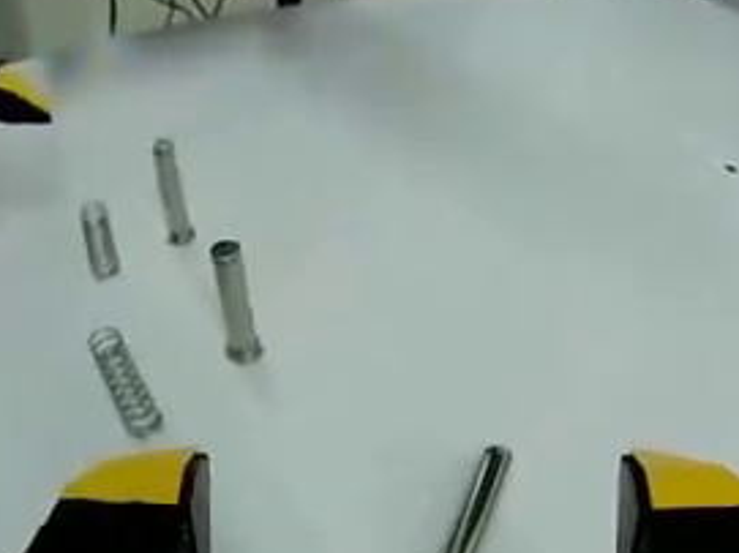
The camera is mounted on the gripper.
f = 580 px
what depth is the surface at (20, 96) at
11.7 in.
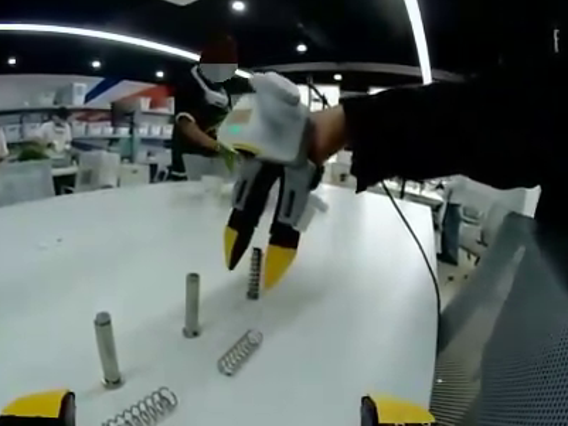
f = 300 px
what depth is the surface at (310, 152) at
11.5 in.
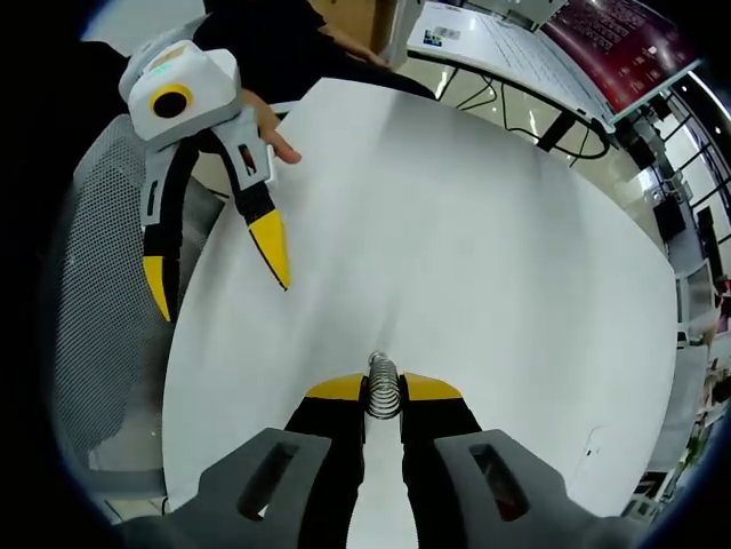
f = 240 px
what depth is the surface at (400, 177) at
10.1 in.
